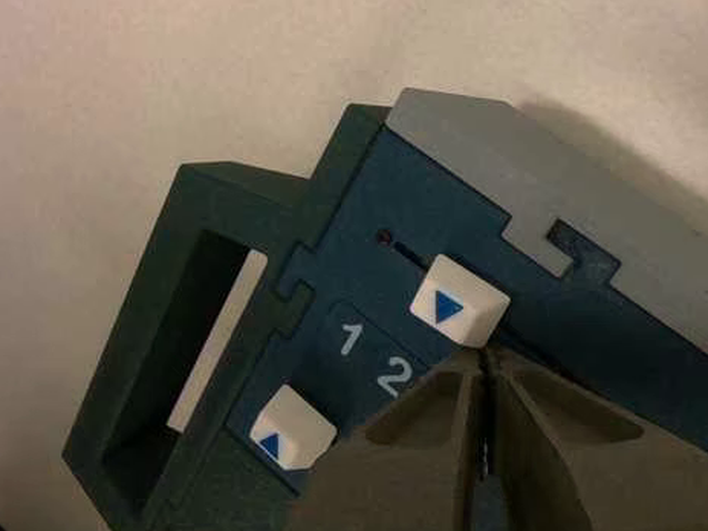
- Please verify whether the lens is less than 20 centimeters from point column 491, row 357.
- Yes.
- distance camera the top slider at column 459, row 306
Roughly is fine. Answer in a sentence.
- The top slider at column 459, row 306 sits about 13 centimeters away.
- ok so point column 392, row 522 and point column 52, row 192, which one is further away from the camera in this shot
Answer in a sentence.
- Point column 52, row 192 is further away.
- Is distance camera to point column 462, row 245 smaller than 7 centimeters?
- No.
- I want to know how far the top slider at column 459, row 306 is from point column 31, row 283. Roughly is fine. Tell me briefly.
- Approximately 30 centimeters.
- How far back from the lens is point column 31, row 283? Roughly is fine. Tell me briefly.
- About 37 centimeters from the camera.
